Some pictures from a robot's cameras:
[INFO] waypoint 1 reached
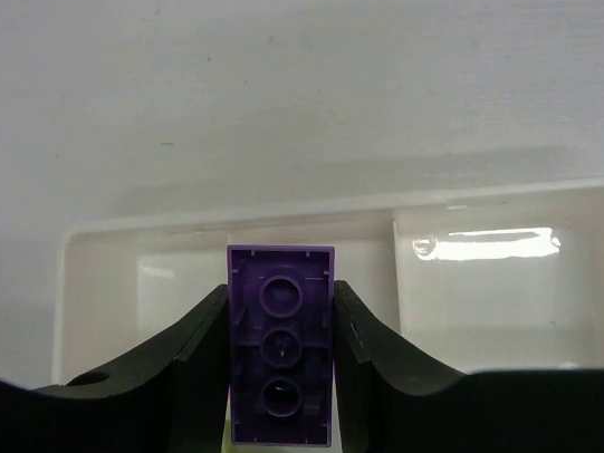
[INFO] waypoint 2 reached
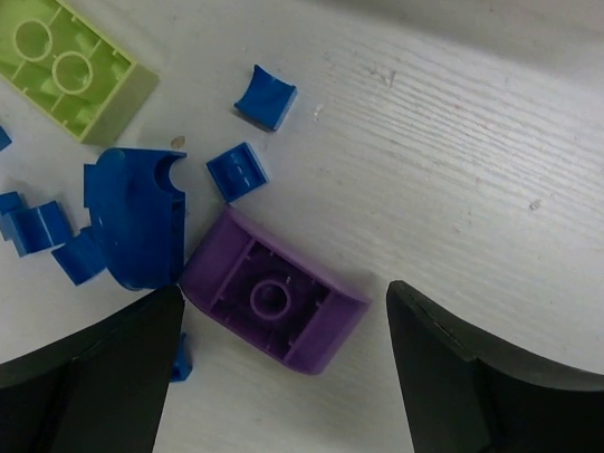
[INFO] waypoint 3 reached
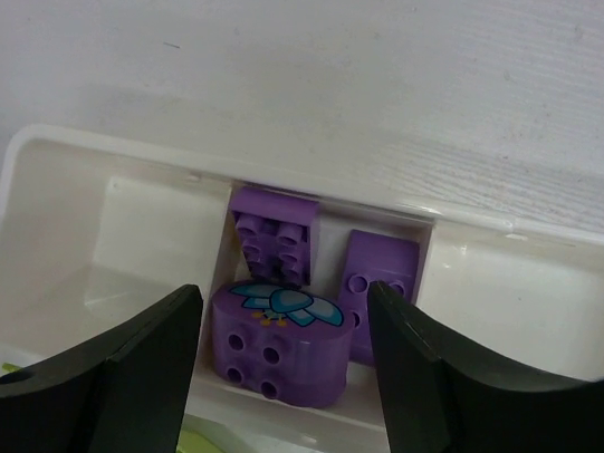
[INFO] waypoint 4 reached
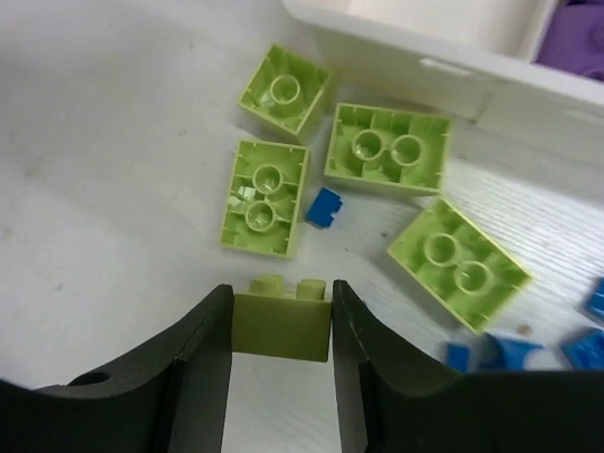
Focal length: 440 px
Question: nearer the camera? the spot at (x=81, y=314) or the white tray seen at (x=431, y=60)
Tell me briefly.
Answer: The white tray seen at (x=431, y=60).

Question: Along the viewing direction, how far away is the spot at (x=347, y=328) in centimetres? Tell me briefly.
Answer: About 10.0 cm from the camera.

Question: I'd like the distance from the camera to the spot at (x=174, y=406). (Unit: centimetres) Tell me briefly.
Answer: It's roughly 7.3 cm from the lens.

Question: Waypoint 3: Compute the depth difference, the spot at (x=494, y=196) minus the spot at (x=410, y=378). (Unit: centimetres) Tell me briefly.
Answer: The spot at (x=494, y=196) is farther by 12.3 cm.

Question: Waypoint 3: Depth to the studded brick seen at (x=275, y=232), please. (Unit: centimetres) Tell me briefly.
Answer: That's 17.6 cm.

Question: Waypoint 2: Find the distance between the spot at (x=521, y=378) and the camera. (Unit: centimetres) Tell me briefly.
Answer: Estimated at 6.8 cm.

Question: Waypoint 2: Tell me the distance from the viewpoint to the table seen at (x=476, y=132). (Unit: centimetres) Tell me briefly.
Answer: I'd estimate 15.4 cm.

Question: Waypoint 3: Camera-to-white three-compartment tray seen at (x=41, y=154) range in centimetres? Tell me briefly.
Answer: 18.7 cm.

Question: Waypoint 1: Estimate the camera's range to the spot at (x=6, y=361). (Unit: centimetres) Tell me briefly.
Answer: Maybe 30.2 cm.

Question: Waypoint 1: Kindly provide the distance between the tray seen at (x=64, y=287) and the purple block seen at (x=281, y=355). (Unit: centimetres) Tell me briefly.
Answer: Approximately 15.4 cm.

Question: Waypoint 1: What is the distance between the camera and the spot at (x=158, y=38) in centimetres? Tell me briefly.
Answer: I'd say 31.4 cm.

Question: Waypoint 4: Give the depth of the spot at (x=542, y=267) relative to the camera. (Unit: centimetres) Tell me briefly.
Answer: Its depth is about 18.5 cm.

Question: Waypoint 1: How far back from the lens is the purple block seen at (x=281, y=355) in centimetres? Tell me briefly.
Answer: The purple block seen at (x=281, y=355) sits about 13.0 cm away.

